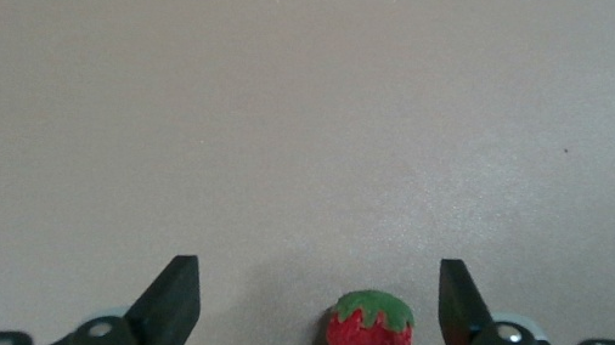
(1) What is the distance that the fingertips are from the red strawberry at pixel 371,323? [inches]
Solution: 0.8 in.
